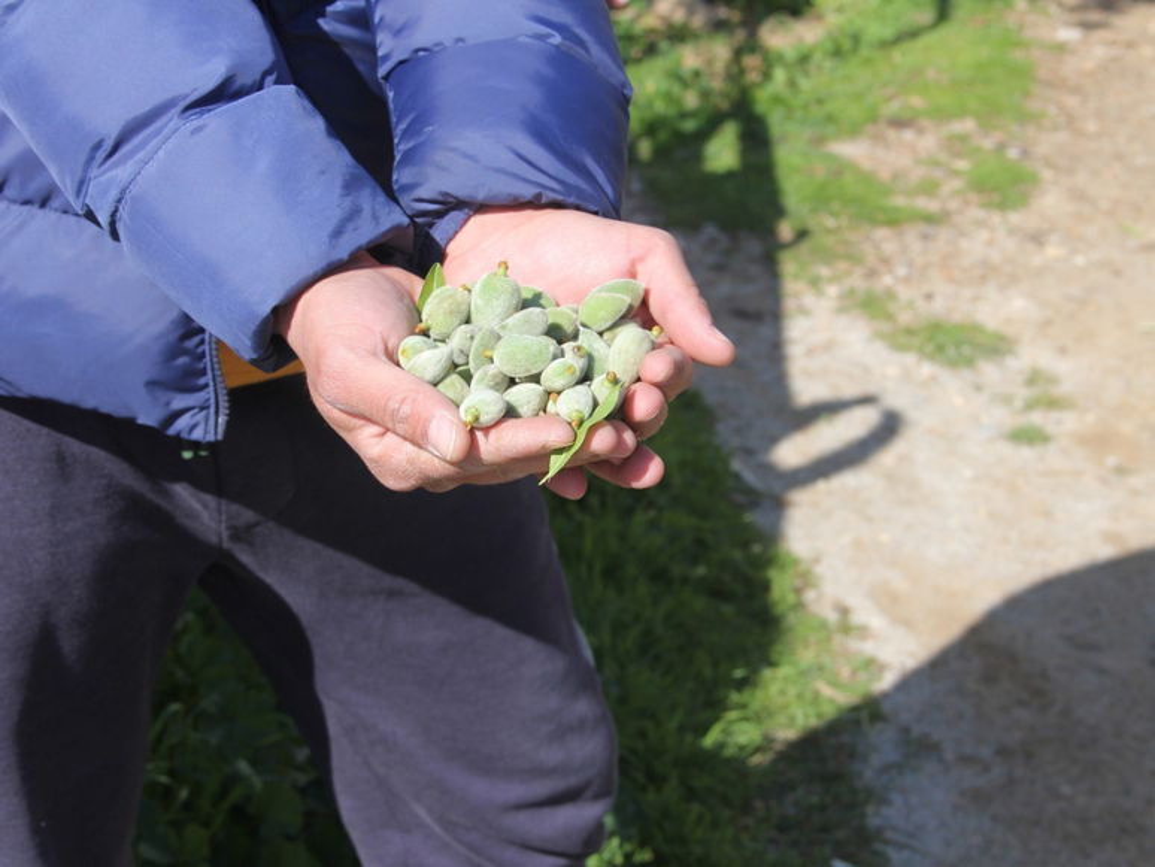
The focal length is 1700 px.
measured depth of the pile of green almonds at x=529, y=346: 0.792 m.
point x=448, y=612 camera depth: 0.904 m.
camera depth of point x=179, y=499: 0.834 m.
point x=355, y=29 depth: 0.854 m.
